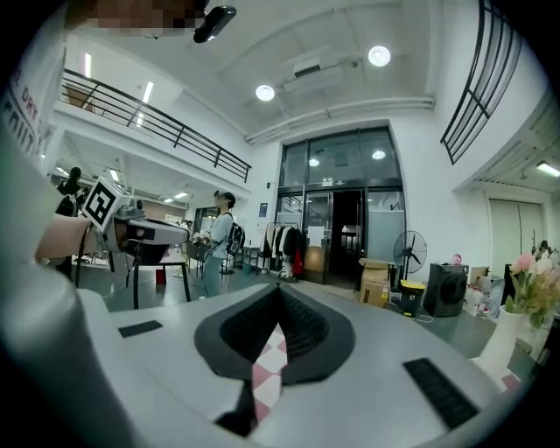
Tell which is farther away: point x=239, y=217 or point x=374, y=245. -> Point x=239, y=217 lies farther out.
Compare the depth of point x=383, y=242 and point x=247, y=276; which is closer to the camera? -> The nearer one is point x=383, y=242.
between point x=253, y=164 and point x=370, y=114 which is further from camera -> It would be point x=253, y=164.
